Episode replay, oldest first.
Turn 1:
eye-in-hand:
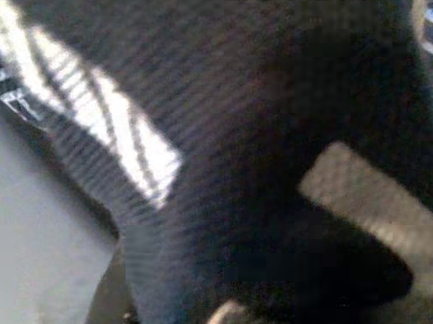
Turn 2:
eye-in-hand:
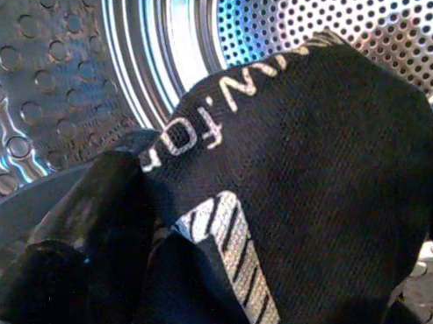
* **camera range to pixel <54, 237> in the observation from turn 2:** 0.060 metres
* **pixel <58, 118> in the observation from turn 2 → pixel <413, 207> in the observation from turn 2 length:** 0.403 metres
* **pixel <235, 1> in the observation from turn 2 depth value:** 0.480 metres
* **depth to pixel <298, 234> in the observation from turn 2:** 0.066 metres
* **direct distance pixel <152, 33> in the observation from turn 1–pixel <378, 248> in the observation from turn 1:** 0.049 metres
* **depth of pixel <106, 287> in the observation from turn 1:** 0.071 metres
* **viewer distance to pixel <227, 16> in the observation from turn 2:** 0.490 metres
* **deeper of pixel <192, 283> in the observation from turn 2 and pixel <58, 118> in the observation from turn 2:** pixel <58, 118> in the observation from turn 2
